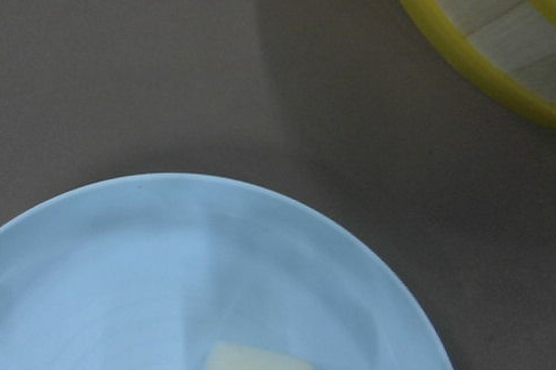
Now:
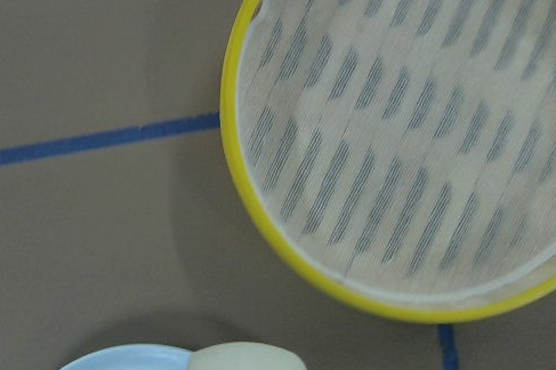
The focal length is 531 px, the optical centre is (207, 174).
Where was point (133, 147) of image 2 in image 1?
out of view
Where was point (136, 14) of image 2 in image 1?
out of view
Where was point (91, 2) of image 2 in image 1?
out of view
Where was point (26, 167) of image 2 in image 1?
out of view
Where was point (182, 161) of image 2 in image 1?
out of view
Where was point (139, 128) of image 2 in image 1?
out of view
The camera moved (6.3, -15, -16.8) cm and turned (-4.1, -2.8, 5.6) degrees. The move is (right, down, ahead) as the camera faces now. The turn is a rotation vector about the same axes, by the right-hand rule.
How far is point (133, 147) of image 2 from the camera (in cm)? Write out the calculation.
Match in image 1: out of view, so can't triangulate
Estimated depth ≈ 35.3 cm
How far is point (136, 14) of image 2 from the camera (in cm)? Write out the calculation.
Match in image 1: out of view, so can't triangulate
Estimated depth ≈ 35.1 cm
